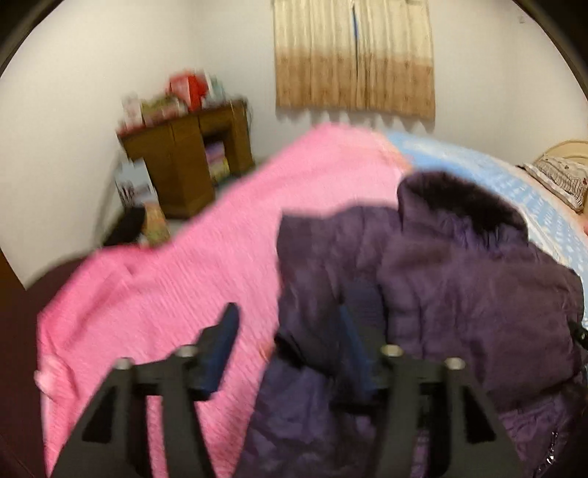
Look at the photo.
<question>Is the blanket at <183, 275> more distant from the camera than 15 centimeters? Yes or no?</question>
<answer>Yes.</answer>
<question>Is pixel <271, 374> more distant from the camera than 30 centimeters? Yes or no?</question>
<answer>No.</answer>
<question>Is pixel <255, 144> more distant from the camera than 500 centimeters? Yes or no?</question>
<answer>No.</answer>
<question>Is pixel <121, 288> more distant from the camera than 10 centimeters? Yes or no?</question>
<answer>Yes.</answer>
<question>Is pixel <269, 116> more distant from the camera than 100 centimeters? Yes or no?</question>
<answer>Yes.</answer>
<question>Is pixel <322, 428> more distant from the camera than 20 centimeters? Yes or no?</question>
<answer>No.</answer>
